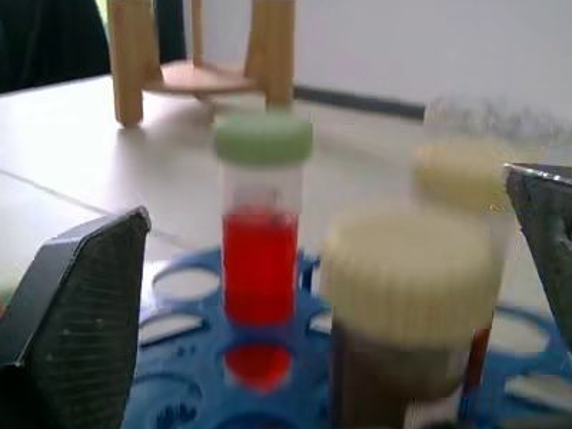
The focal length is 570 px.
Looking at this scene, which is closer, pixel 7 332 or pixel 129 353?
pixel 7 332

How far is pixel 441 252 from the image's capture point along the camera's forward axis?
0.402ft

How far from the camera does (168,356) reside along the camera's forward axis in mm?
170

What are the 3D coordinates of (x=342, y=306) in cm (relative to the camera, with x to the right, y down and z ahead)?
(1.3, 2.1, 13.0)

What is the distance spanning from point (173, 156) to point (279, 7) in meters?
0.21

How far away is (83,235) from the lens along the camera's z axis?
0.08 metres

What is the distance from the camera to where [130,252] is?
95 mm

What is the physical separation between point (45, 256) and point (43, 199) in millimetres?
385

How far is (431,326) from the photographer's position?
0.12 metres

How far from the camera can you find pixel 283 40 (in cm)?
62.2

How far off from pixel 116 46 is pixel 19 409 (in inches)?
23.04

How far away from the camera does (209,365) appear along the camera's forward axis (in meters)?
0.17

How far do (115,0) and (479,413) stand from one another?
0.55m

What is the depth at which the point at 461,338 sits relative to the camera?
4.91 inches

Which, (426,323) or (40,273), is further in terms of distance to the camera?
(426,323)

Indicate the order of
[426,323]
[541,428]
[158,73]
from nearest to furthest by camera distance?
[541,428] → [426,323] → [158,73]

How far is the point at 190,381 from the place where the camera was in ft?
0.52

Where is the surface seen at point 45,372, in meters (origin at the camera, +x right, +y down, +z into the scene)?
(-0.027, 0.018, 0.063)

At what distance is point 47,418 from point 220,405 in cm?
8.8

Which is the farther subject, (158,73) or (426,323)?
(158,73)

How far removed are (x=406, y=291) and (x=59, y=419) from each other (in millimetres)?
74

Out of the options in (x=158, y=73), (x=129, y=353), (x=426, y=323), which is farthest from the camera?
(x=158, y=73)

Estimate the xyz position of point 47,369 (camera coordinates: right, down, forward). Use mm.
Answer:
(-27, 18, 63)
